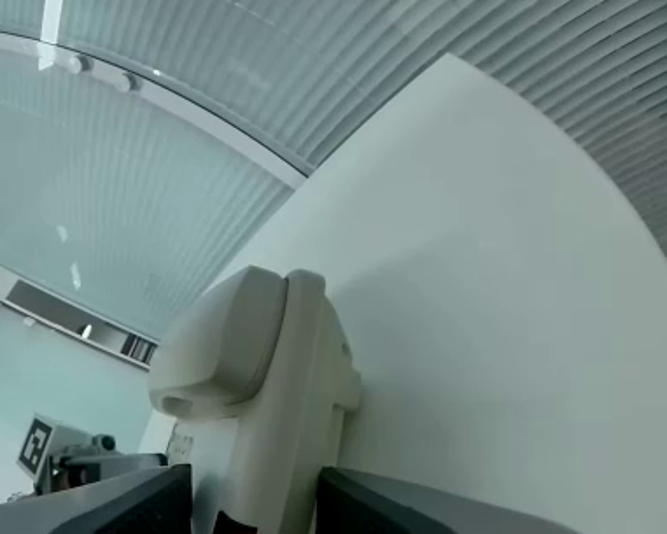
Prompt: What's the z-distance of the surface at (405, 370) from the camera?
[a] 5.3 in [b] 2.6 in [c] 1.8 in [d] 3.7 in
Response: [a] 5.3 in

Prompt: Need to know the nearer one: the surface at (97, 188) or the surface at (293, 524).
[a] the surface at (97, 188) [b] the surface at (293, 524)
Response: [b] the surface at (293, 524)

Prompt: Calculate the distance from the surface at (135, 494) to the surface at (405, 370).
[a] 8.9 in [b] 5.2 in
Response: [b] 5.2 in

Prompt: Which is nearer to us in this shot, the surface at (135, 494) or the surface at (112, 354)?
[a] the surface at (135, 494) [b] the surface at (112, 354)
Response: [a] the surface at (135, 494)

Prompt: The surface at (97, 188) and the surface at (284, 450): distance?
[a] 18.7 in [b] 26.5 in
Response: [b] 26.5 in

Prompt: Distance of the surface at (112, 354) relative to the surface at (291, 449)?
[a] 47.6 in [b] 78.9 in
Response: [b] 78.9 in

